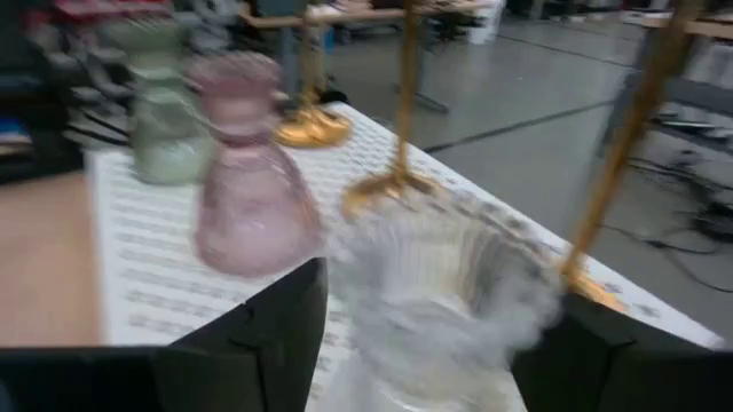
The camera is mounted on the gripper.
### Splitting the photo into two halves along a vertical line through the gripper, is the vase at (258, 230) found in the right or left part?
left

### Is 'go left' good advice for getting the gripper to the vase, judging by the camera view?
yes

